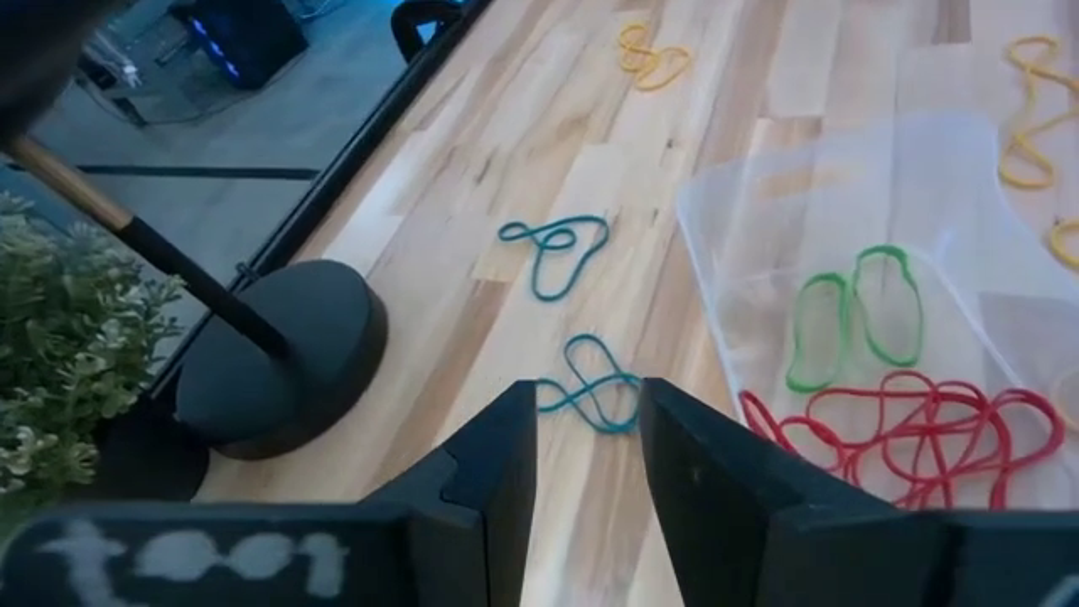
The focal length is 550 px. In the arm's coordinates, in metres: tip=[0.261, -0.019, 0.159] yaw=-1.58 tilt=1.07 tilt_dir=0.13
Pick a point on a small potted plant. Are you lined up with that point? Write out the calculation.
Small potted plant: at (85, 321)
Going straight down, the gripper lands at: (668, 600)
Gap right in the image ≈ -0.249 m
Gap up in the image ≈ 0.109 m
Image right, in the arm's axes = (cos(yaw), sin(yaw)) = (cos(-1.58), sin(-1.58)) = (-0.009, -1.000)
Image up, in the arm's axes = (-sin(yaw), cos(yaw)) = (1.000, -0.009)
Move = gap right × image right + gap up × image up = -0.249 × (-0.009, -1.000) + 0.109 × (1.000, -0.009) = (0.111, 0.248) m
Target = tip + move = (0.261, -0.019) + (0.111, 0.248) = (0.372, 0.229) m
Length of the move = √(0.111² + 0.248²) = 0.272 m
Lined up (within 0.02 m)? 0.272 ≥ 0.02, so no
